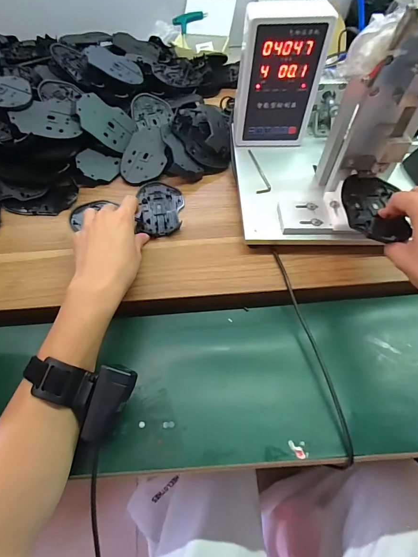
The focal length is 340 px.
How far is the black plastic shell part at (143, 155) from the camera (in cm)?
55.8
